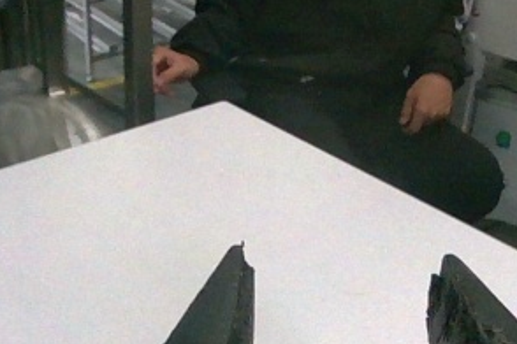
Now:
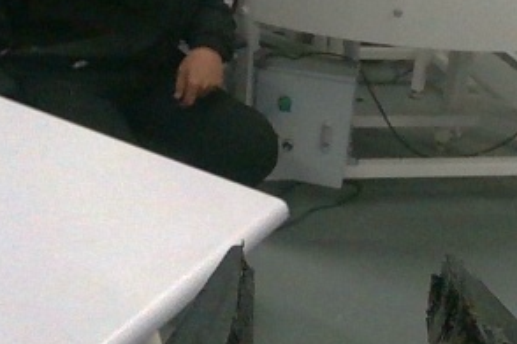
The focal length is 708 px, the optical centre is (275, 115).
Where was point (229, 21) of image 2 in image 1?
[460, 48]
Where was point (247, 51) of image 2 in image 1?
[470, 80]
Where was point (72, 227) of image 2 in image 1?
[338, 271]
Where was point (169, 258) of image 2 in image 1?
hidden
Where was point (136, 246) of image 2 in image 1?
[409, 306]
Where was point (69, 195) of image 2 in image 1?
[330, 233]
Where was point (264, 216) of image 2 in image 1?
out of view
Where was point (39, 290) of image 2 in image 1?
[311, 342]
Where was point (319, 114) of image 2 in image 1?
out of view
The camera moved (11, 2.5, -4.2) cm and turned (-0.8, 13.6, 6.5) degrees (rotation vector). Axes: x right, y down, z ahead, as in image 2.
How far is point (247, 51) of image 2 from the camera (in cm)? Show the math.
In image 1: (470, 80)
Lens distortion: small
Without the rotation = (470, 80) rotated by (0.8, -13.6, -6.5) degrees = (292, 60)
Parallax in x = 292 - 247 = 45 px
Pixels from centre = 292 - 275 = 17 px
Depth = (focal length · move right - pixels from centre · move ahead) / parallax = (708 · 11 - 17 · (-4.2)) / 45 = (7788 - (-71.4)) / 45 = 7859.4 / 45 = 174.7 cm
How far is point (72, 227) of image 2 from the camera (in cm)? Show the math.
In image 1: (338, 271)
Lens distortion: small
Without the rotation = (338, 271) rotated by (0.8, -13.6, -6.5) degrees = (186, 263)
Parallax in x = 186 - 72 = 114 px
Pixels from centre = 186 - 275 = -89 px
Depth = (focal length · move right - pixels from centre · move ahead) / parallax = (708 · 11 - (-89) · (-4.2)) / 114 = (7788 - 373.8) / 114 = 7414.2 / 114 = 65.0 cm
